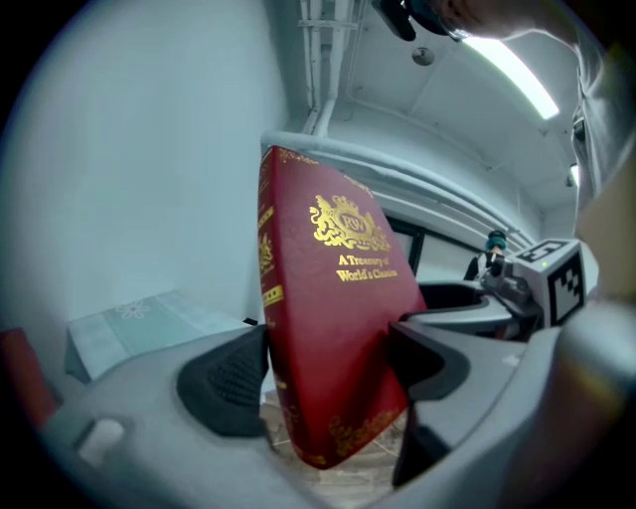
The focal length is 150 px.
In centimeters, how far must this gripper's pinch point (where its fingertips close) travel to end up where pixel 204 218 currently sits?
110.4

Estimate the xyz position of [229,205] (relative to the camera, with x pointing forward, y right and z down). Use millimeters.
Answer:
(1057, -755, -376)

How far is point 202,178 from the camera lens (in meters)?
0.71

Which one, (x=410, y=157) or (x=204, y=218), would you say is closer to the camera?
(x=204, y=218)

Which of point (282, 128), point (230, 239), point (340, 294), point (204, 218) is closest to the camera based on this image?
point (340, 294)

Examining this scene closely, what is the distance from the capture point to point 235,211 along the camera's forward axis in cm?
115.5

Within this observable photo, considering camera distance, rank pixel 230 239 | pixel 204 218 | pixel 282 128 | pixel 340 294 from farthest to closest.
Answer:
pixel 282 128 > pixel 230 239 > pixel 204 218 > pixel 340 294

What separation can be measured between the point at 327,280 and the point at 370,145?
2028mm

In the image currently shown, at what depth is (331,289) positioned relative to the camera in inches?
3.70

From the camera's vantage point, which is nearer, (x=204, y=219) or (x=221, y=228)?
(x=204, y=219)

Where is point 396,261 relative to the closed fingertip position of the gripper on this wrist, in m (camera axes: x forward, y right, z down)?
(0.026, 0.062, -0.044)

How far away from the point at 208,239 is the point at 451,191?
2.23 m

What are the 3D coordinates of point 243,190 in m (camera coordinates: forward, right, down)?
(1.197, -0.712, -0.555)

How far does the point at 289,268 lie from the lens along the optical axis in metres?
0.09

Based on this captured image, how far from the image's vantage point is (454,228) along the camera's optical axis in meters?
1.79

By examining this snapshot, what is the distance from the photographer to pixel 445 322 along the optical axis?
9.5 centimetres

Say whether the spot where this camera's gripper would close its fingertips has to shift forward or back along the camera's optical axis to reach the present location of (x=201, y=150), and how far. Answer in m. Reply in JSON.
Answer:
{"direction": "forward", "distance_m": 0.509}

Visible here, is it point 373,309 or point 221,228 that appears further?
point 221,228

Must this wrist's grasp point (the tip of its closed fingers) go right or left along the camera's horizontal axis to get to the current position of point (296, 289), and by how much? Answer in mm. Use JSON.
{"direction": "left", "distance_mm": 23}

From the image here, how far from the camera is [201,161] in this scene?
652 mm

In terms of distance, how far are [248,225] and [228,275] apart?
55.3cm

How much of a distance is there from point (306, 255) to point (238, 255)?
154.4 centimetres

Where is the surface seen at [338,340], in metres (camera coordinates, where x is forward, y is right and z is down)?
(0.079, 0.009, 0.051)

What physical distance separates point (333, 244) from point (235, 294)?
5.605 feet

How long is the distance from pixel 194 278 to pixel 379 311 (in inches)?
46.70

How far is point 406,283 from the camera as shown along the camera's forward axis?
0.13 metres

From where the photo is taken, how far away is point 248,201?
1.33 metres
